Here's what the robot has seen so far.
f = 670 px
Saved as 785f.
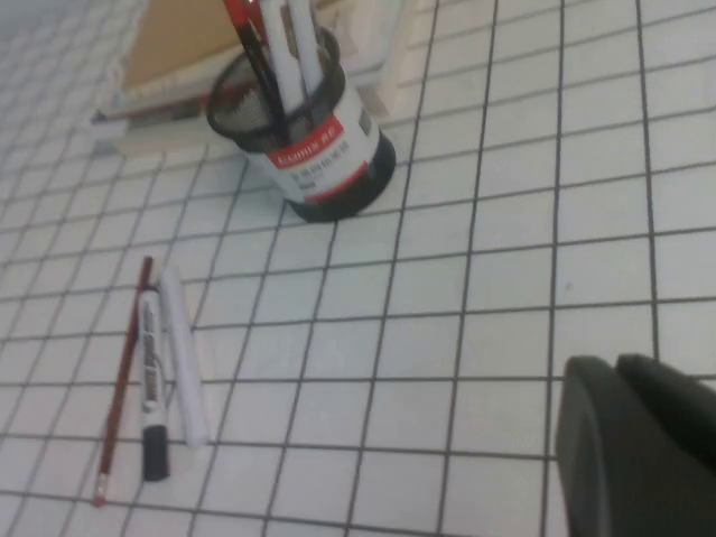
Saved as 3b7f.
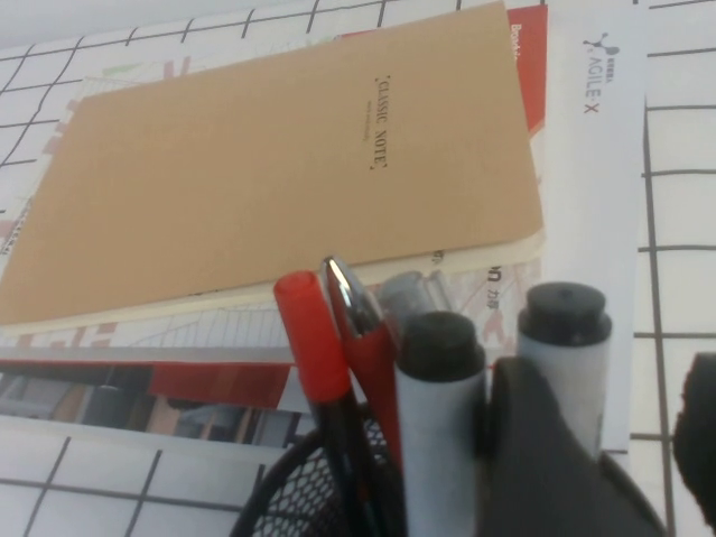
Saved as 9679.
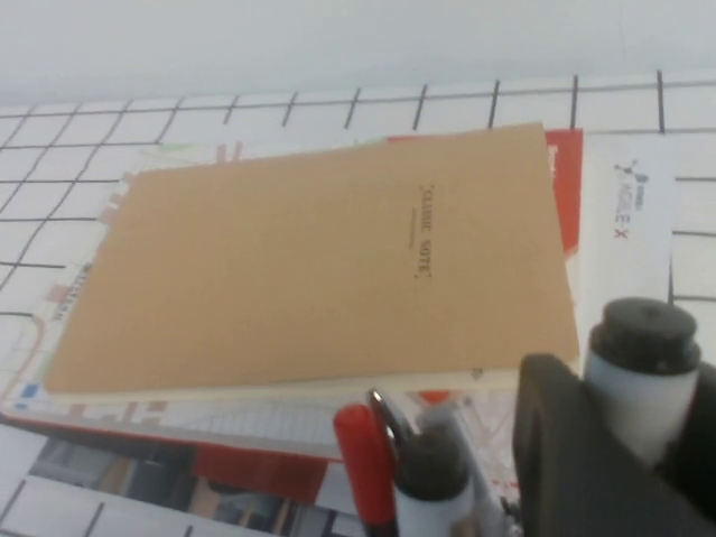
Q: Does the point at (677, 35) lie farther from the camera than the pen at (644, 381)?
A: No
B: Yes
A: B: Yes
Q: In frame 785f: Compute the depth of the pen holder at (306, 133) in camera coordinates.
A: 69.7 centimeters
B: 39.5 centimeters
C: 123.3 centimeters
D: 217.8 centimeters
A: B: 39.5 centimeters
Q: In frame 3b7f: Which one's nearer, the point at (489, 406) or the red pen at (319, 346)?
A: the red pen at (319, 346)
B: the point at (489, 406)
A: B: the point at (489, 406)
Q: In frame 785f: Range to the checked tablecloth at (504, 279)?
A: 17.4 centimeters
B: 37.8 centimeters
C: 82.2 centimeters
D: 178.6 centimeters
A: B: 37.8 centimeters
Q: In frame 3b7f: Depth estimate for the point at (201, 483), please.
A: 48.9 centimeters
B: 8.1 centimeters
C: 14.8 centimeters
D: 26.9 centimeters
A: D: 26.9 centimeters
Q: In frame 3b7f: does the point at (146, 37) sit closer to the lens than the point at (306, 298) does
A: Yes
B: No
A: B: No
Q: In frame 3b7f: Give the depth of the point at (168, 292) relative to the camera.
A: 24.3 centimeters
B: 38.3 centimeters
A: A: 24.3 centimeters
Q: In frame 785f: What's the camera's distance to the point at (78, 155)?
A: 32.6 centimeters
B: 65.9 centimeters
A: B: 65.9 centimeters
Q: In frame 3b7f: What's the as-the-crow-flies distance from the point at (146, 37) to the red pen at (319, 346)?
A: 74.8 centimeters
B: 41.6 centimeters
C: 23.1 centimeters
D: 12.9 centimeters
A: B: 41.6 centimeters
